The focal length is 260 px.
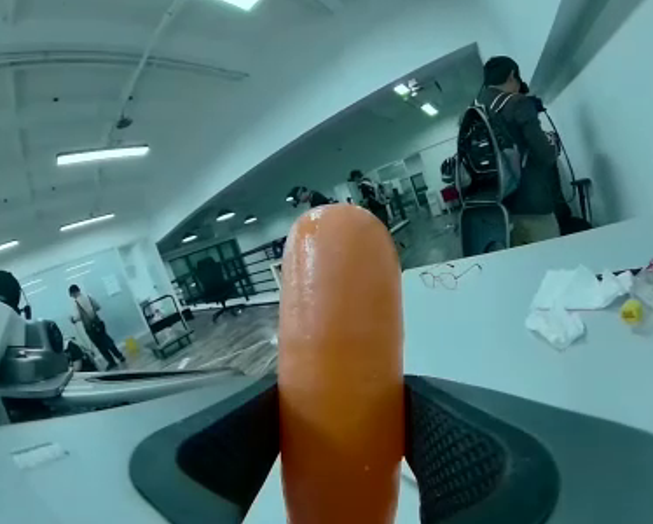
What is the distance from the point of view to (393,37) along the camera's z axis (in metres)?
1.883

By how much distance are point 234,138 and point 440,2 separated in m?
2.909

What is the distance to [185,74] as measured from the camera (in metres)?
2.409

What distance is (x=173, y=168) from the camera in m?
4.138

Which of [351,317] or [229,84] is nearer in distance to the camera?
[351,317]

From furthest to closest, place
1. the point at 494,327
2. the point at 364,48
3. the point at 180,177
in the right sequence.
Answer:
1. the point at 180,177
2. the point at 364,48
3. the point at 494,327

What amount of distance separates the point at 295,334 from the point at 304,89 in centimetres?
312.0

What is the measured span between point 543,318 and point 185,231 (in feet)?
16.957

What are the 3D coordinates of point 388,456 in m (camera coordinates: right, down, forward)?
(0.020, 0.066, 0.078)

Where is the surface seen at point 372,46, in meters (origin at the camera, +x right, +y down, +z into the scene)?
(0.419, -2.043, 2.013)

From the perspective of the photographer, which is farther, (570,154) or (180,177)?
(180,177)

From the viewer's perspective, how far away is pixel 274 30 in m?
2.227

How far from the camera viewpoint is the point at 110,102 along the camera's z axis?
2243 mm

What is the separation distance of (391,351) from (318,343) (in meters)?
0.026

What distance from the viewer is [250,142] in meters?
3.171

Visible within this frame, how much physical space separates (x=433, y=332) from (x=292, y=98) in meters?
3.003

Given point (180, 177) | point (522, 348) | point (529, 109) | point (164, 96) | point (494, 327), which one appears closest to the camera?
point (522, 348)

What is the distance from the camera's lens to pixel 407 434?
85mm

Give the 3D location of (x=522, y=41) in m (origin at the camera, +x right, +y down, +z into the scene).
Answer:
(1.096, -1.226, 0.956)

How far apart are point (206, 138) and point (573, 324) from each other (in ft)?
14.410

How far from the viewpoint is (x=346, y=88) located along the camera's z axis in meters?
2.297

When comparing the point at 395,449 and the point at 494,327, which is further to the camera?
the point at 494,327

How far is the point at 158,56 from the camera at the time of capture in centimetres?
197.4
